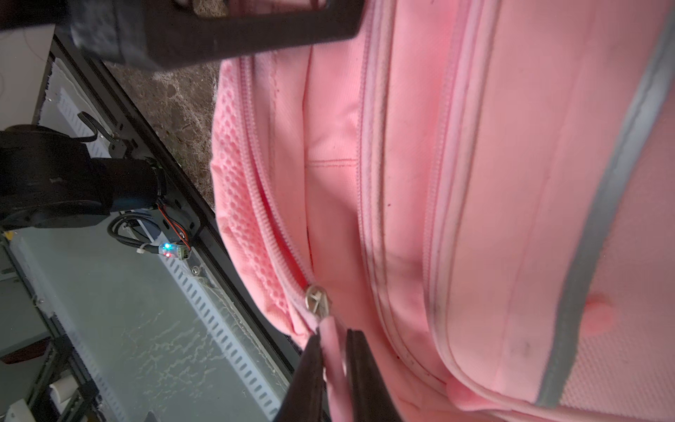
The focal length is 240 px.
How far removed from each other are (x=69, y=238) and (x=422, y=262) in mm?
656

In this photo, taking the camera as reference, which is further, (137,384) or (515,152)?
(137,384)

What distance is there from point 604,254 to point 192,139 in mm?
378

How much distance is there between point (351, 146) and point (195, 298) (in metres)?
0.351

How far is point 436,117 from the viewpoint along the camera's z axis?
0.084m

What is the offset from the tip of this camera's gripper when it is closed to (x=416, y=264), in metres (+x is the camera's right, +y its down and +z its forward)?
(0.038, -0.026, 0.020)

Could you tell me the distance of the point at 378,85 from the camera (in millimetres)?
83

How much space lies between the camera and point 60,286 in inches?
19.24

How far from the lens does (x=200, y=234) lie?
32.6 cm

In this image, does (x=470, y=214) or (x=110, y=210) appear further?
(x=110, y=210)

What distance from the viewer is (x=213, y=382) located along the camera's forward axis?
355 mm

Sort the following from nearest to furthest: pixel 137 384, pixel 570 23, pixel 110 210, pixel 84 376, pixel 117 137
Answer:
pixel 570 23, pixel 110 210, pixel 117 137, pixel 137 384, pixel 84 376

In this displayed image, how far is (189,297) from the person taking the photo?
0.350m

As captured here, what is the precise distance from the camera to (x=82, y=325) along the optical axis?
476 mm

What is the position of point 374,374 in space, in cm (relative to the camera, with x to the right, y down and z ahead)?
(1.1, 4.5, 6.9)

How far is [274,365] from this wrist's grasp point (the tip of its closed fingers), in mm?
267

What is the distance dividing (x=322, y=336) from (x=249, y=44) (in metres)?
0.096

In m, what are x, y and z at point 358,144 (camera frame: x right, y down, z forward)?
(0.009, -0.025, 0.096)

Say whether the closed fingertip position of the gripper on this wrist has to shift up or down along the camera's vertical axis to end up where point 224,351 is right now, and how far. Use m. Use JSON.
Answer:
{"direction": "down", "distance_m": 0.138}

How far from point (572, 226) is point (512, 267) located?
0.074 feet

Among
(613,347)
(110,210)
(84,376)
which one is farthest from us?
(84,376)

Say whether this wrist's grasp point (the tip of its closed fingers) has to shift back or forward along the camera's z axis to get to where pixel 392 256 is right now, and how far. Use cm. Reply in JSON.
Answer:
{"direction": "forward", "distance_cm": 2.0}

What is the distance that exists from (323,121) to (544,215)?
90 mm

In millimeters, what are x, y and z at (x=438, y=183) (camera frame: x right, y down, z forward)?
(37, -9, 86)

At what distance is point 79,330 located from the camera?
483 mm

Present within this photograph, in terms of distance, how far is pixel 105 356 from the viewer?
1.507ft
